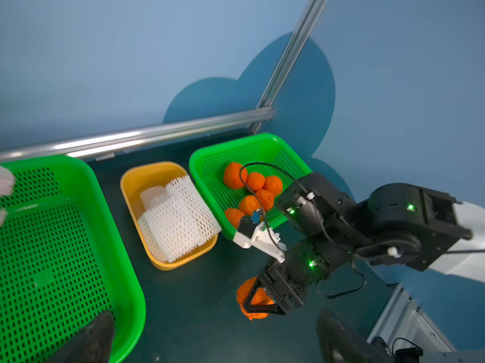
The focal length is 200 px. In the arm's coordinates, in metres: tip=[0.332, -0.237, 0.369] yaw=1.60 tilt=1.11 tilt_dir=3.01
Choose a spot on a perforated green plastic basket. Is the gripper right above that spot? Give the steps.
Perforated green plastic basket: at (10, 308)
Going straight down, the gripper lands at: (155, 336)
Error right in the picture ~ -0.238 m
Error up in the picture ~ 0.034 m
Picture right, in the arm's axes = (cos(yaw), sin(yaw)) = (cos(1.60), sin(1.60)) = (-0.029, 1.000)
Picture up, in the arm's axes = (-sin(yaw), cos(yaw)) = (-1.000, -0.029)
Move = error right * picture right + error up * picture up = -0.238 * (-0.029, 1.000) + 0.034 * (-1.000, -0.029) = (-0.027, -0.239) m
Goal = tip + move = (0.332, -0.237) + (-0.027, -0.239) = (0.305, -0.476) m
Length of the move = sqrt((-0.027)**2 + (-0.239)**2) = 0.241 m
Lined up (within 0.02 m)? 0.241 >= 0.02, so no
